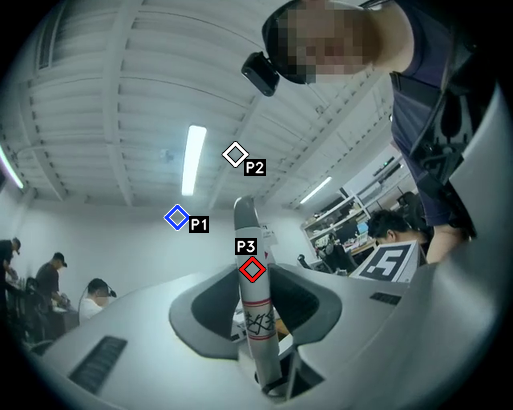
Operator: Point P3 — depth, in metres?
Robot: ~0.09 m
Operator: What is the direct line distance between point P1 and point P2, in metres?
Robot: ~1.73 m
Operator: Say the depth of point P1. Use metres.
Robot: ~2.24 m
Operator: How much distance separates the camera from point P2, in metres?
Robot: ~1.83 m
